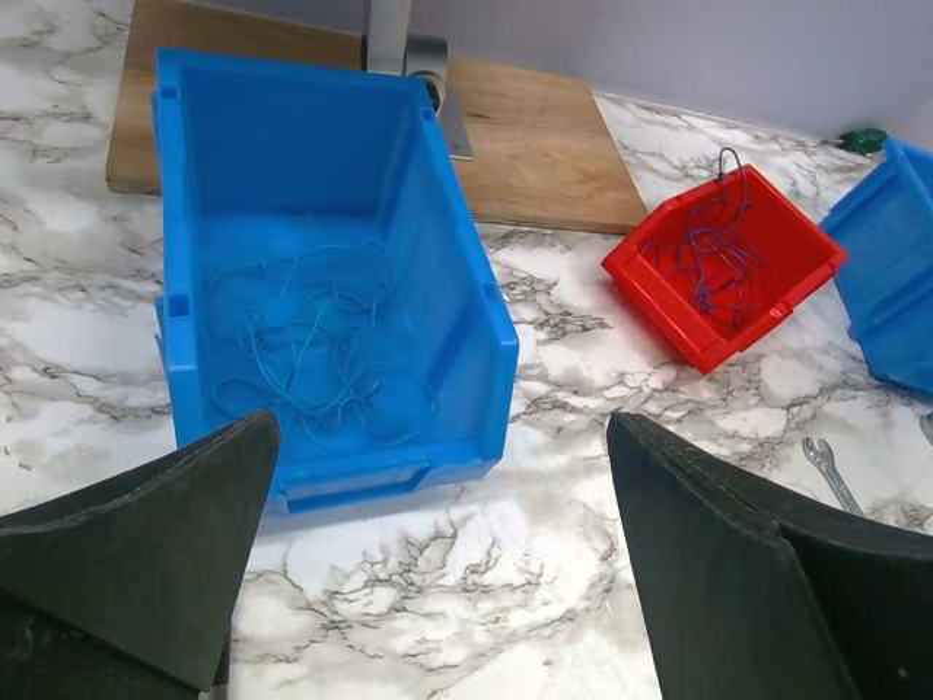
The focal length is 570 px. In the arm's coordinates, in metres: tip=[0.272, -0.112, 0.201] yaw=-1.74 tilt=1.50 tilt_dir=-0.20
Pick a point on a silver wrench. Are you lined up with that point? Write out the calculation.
Silver wrench: at (818, 451)
Going straight down, the gripper lands at: (347, 591)
Gap right in the image: about 0.356 m
Gap up in the image: about 0.127 m
Image right, in the arm's axes = (cos(yaw), sin(yaw)) = (cos(-1.74), sin(-1.74)) = (-0.168, -0.986)
Image up, in the arm's axes = (-sin(yaw), cos(yaw)) = (0.986, -0.168)
Move = gap right * image right + gap up * image up = 0.356 * (-0.168, -0.986) + 0.127 * (0.986, -0.168) = (0.065, -0.372) m
New position = tip + move = (0.272, -0.112) + (0.065, -0.372) = (0.337, -0.484) m
Distance to move = sqrt(0.065^2 + (-0.372)^2) = 0.378 m
Lined up (within 0.02 m)? 0.378 >= 0.02, so no
